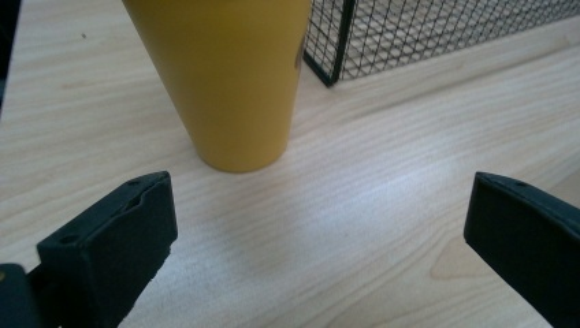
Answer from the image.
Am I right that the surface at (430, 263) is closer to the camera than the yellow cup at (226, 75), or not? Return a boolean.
false
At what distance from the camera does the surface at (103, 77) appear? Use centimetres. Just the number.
23.1
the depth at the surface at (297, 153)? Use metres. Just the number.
0.191
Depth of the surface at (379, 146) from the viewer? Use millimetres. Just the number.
196
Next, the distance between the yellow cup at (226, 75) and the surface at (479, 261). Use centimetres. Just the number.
15.3
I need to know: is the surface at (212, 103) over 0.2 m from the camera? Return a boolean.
false
